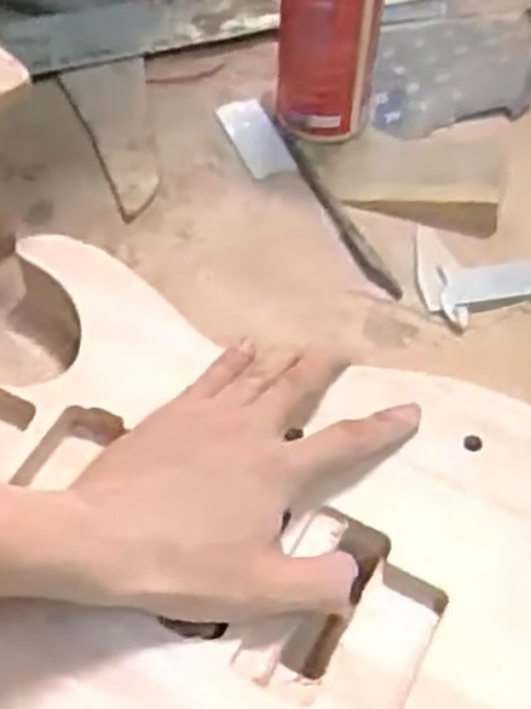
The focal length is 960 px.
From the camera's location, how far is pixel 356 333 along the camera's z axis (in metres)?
0.579

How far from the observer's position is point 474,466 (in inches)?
18.60

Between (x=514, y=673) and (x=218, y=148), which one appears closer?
(x=514, y=673)

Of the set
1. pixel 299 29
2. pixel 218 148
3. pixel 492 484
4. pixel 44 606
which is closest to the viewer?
pixel 44 606

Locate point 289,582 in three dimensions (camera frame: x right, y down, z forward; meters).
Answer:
(0.011, 0.099, 0.414)

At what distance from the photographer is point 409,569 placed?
44.3cm

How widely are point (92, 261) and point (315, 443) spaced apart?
0.576 feet

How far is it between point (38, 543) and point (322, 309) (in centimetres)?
27.0

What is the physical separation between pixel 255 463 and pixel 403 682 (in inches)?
4.54

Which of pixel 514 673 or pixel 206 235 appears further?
pixel 206 235

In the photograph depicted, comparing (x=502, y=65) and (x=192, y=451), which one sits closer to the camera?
(x=192, y=451)

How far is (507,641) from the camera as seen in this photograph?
421mm

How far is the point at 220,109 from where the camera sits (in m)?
0.682

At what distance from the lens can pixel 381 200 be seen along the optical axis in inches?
24.83

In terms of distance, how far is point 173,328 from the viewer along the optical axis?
508 millimetres

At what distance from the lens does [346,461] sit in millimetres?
455

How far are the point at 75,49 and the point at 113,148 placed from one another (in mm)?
100

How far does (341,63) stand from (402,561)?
0.324m

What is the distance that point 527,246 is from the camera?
631 mm

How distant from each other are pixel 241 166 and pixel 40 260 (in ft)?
0.571

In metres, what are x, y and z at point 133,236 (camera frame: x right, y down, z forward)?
(-0.083, -0.073, 0.611)

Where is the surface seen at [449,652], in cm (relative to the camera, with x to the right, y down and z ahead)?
(8.1, 13.2, 41.9)

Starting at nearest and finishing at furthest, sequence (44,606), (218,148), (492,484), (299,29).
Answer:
(44,606)
(492,484)
(299,29)
(218,148)
